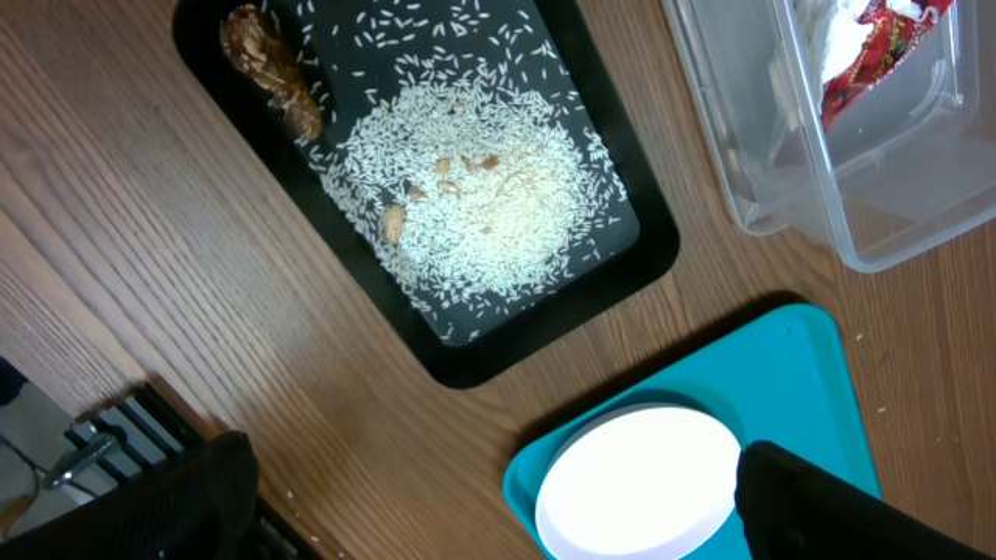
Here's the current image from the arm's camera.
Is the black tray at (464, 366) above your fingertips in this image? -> Yes.
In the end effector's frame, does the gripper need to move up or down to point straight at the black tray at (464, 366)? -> Go down.
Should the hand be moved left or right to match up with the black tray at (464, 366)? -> Left.
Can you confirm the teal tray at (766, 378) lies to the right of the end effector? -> Yes.
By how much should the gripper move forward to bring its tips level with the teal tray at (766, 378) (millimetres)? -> Estimated 281 mm.
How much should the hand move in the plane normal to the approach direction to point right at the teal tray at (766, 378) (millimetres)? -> The gripper should go 228 mm right and 193 mm down.
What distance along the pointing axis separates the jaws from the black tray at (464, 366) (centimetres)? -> The black tray at (464, 366) is 22.9 cm ahead.
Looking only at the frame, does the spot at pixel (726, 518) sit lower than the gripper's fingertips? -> Yes.
